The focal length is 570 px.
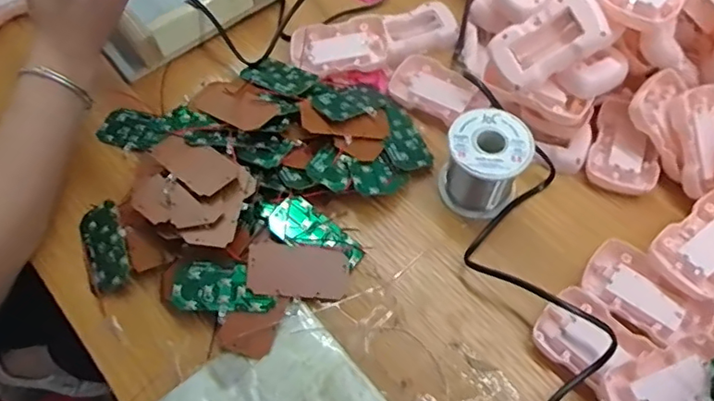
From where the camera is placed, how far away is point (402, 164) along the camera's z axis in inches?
18.36

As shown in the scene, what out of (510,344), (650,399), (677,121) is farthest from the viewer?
(677,121)

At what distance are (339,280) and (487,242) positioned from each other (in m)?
0.117

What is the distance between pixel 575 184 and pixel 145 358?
357 millimetres

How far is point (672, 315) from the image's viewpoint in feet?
1.321

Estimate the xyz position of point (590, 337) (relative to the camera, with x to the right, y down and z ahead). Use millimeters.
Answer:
(160, 94, 390)

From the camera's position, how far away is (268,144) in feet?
1.524

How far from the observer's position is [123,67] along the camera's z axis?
53.2 centimetres

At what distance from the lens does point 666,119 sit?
45.0 cm

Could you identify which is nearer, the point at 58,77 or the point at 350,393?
the point at 350,393

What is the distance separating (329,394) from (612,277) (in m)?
0.222

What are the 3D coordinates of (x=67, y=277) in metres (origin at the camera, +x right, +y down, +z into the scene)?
(-0.221, 0.059, 0.435)

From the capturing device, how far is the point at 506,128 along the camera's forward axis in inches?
16.70

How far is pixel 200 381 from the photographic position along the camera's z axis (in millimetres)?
391

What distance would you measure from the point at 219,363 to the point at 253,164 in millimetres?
155

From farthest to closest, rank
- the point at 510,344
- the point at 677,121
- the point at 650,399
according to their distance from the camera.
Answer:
the point at 677,121 → the point at 510,344 → the point at 650,399

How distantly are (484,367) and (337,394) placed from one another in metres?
0.104

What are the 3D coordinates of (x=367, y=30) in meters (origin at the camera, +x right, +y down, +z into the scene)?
(0.010, -0.156, 0.525)

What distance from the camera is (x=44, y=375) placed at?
87.6cm

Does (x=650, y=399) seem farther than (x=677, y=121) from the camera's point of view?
No

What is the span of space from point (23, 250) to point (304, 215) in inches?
8.57

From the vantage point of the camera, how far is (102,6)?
0.458m

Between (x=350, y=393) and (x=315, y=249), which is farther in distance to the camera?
(x=315, y=249)
